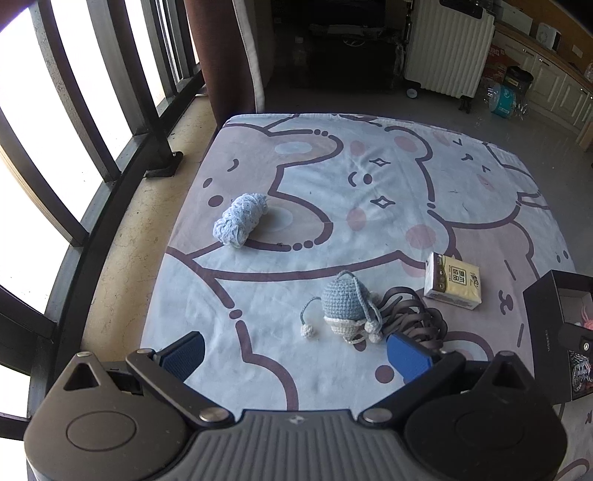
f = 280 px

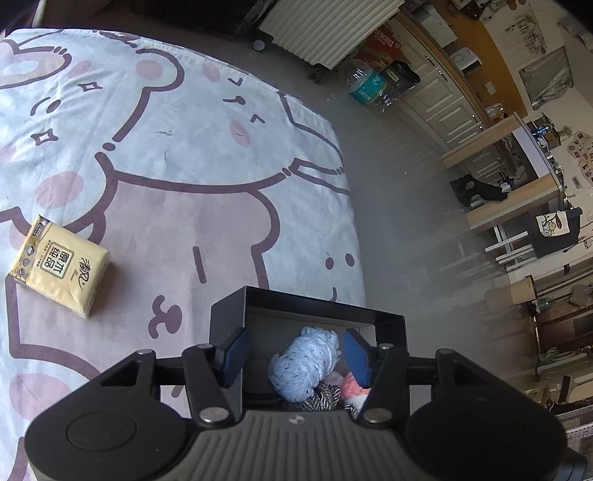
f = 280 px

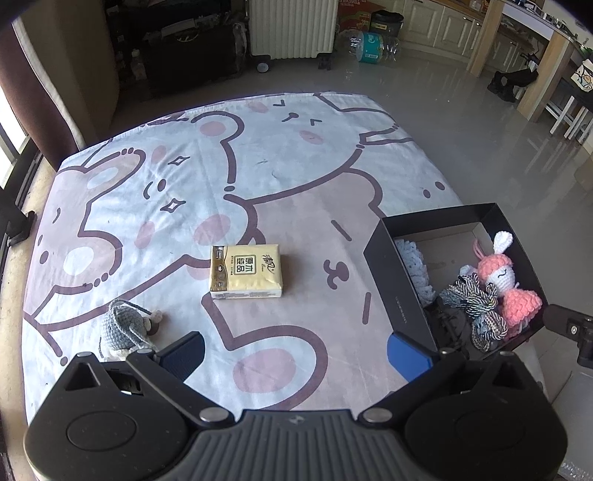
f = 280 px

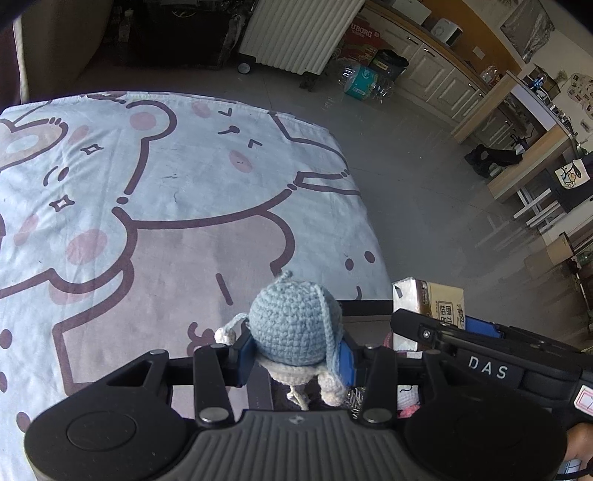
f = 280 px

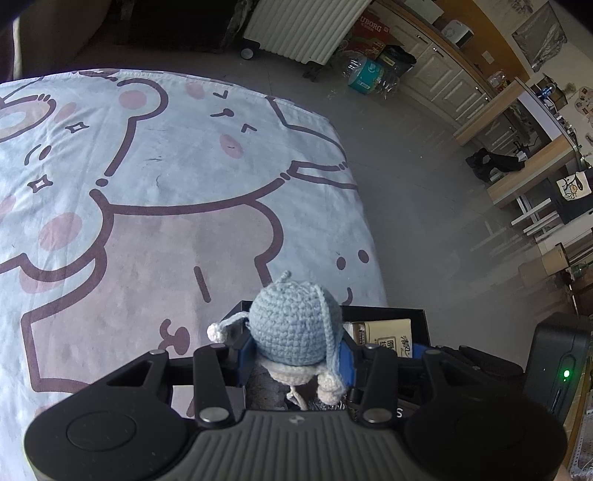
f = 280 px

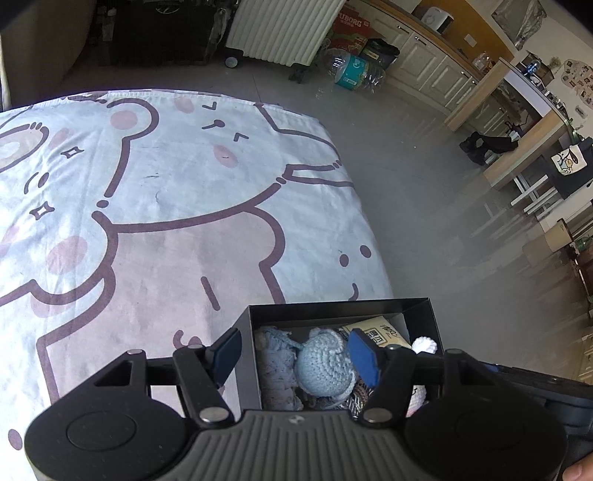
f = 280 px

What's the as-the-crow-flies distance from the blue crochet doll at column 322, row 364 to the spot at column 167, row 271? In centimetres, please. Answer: 16.7 centimeters.
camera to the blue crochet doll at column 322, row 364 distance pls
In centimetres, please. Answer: 19.6 centimeters.
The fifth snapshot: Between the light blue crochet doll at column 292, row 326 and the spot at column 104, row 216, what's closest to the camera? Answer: The light blue crochet doll at column 292, row 326.
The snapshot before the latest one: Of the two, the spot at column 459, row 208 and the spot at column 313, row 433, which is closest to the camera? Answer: The spot at column 313, row 433.
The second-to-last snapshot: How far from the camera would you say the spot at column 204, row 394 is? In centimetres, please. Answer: 6.9 centimeters.
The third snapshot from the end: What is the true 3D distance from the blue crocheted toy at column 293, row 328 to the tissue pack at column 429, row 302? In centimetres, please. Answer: 11.5 centimeters.
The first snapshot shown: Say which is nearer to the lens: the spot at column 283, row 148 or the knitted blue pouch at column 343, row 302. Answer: The knitted blue pouch at column 343, row 302.
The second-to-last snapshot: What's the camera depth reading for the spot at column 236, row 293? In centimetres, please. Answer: 25.9 centimeters.
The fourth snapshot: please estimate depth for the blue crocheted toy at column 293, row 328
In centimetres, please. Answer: 12.0 centimeters.
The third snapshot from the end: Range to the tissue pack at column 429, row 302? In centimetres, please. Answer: 18.1 centimeters.
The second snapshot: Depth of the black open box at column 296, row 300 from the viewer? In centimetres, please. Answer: 21.9 centimeters.
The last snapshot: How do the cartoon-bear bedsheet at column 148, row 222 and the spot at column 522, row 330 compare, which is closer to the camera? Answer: The cartoon-bear bedsheet at column 148, row 222.
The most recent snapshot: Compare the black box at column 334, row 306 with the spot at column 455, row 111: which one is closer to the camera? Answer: The black box at column 334, row 306.
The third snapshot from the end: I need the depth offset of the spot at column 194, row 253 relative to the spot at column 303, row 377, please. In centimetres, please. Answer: 15.2 centimeters.
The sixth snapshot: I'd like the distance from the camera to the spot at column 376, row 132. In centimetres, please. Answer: 95.8 centimeters.
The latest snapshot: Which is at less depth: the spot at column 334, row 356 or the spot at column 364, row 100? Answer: The spot at column 334, row 356.
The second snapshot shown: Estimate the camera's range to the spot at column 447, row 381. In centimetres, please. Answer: 7.1 centimeters.
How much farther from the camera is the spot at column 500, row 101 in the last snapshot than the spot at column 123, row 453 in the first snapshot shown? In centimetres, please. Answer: 156.3 centimeters.
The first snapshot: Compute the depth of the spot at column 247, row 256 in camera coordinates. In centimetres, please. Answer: 35.3 centimeters.
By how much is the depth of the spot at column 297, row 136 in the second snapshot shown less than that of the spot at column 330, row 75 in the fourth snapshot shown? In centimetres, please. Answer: 69.5 centimeters.
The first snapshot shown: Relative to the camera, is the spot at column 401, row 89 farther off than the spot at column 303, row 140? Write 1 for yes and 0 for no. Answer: 1
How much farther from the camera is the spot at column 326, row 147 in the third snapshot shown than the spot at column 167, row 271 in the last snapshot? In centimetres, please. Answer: 17.2 centimeters.
